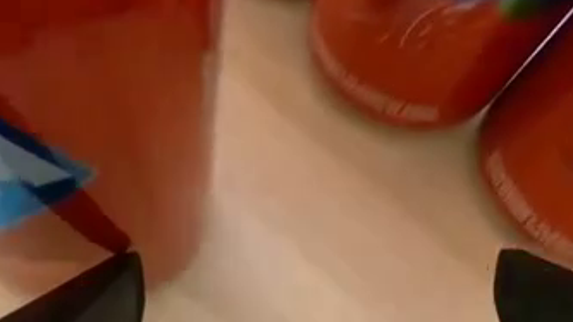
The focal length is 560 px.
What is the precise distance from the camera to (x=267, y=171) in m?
0.170

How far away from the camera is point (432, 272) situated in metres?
0.164

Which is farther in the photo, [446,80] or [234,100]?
[234,100]

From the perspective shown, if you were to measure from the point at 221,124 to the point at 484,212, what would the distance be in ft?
0.281

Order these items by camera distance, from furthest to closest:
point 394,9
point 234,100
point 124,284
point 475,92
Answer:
point 234,100 → point 475,92 → point 394,9 → point 124,284

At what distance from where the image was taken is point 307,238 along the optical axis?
0.162m

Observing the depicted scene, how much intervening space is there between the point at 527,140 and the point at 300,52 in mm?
78

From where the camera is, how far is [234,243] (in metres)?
0.158

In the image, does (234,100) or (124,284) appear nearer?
(124,284)

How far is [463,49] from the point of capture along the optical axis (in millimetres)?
139

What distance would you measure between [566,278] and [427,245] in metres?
0.068

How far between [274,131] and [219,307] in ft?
0.187

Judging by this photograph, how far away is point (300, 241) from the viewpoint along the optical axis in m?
0.162

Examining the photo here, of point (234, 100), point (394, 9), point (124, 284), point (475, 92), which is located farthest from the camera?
point (234, 100)

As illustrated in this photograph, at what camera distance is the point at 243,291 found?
0.153 metres

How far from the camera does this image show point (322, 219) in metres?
0.166

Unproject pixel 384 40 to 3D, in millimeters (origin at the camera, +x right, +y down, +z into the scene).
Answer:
(25, -30, 146)

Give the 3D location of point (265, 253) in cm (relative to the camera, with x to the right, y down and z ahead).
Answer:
(-0.6, 2.7, 15.8)

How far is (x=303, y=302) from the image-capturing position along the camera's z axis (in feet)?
0.505

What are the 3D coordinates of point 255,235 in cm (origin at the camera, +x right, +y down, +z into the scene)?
(-0.9, 2.1, 16.0)

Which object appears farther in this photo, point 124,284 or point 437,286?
point 437,286

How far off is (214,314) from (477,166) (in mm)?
95

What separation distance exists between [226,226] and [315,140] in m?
0.040
